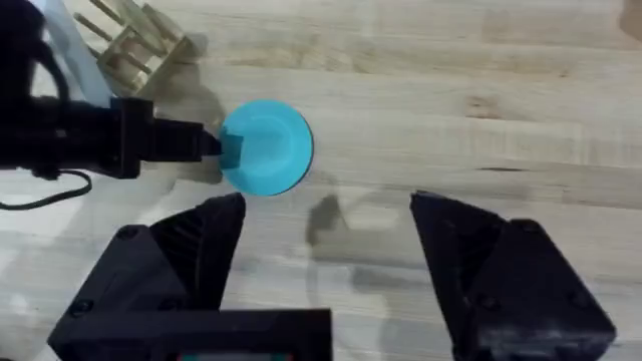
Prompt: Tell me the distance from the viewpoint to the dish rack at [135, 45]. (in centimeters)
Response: About 46.2 centimeters.

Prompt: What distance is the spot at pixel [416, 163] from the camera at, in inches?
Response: About 16.7 inches.

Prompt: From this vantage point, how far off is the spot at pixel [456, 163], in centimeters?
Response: About 42.2 centimeters.

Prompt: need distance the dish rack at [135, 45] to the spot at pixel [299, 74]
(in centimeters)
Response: About 21.2 centimeters.

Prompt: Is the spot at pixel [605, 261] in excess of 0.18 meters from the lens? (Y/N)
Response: Y.

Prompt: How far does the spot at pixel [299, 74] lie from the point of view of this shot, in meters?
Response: About 0.444 meters.

